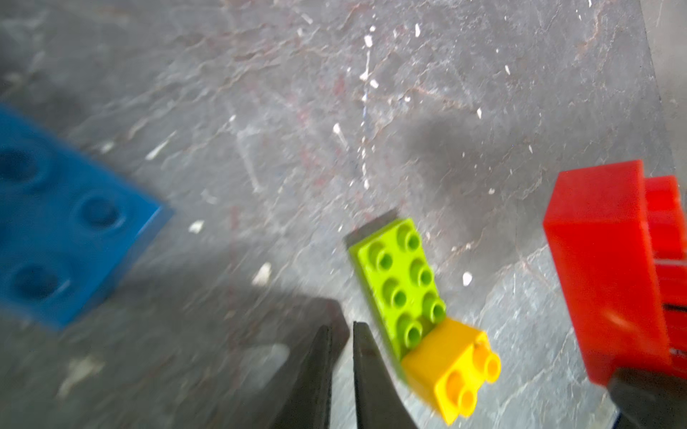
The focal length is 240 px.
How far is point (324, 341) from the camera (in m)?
0.084
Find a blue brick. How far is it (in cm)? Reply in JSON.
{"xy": [79, 222], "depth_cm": 5.3}
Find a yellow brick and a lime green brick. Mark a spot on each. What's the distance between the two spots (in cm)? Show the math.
Yellow brick: pixel (452, 362), depth ~ 8.9 cm
Lime green brick: pixel (390, 261), depth ~ 9.9 cm
Gap in the image plane ~ 3.9 cm
Depth gap = 9.9 - 8.9 = 1.0 cm
Distance = sqrt(gap in the image plane**2 + depth gap**2) = sqrt(3.9**2 + 1.0**2) = 4.0 cm
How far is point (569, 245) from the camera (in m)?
0.068
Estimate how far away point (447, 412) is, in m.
0.084
